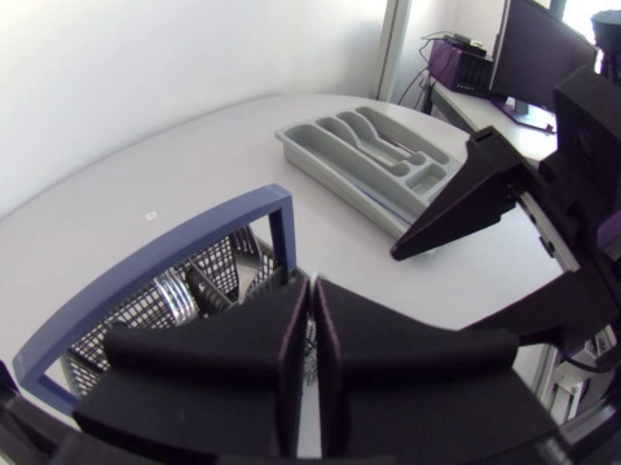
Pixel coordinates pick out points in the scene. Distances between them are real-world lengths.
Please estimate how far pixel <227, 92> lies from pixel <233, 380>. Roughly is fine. 813 mm.
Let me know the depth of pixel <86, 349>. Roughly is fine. 193 mm.
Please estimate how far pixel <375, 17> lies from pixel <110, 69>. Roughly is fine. 1005 mm.
